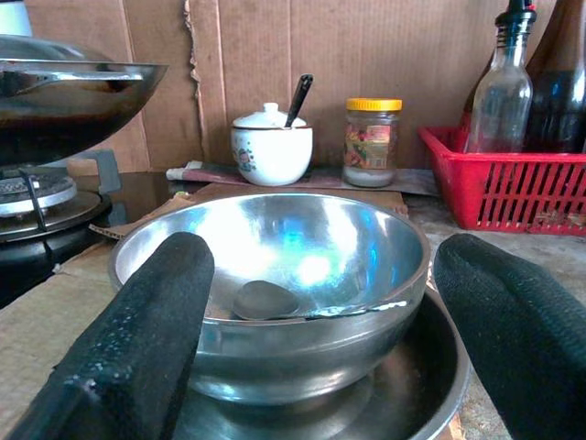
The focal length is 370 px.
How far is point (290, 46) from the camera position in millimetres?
557

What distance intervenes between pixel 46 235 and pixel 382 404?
36.9 cm

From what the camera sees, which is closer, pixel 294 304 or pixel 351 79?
pixel 294 304

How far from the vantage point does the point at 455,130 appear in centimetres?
53.3

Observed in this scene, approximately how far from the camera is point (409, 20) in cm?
51.0

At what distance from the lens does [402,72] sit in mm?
534

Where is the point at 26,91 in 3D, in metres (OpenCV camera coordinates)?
(-0.188, -0.088, 0.265)

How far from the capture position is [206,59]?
0.591 meters

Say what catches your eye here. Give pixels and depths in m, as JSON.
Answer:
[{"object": "spoon", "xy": [266, 299], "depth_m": 0.213}]

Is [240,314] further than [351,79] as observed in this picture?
No

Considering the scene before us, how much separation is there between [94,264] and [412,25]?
0.490m

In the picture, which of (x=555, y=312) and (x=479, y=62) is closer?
(x=555, y=312)

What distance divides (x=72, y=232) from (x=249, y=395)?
1.083 feet

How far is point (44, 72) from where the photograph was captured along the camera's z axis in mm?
246

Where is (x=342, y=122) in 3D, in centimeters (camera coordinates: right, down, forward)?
(7.9, -14.4, 57.7)

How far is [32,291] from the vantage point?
26.1 centimetres

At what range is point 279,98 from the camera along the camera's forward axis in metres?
0.587

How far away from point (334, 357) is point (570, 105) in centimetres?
37.2
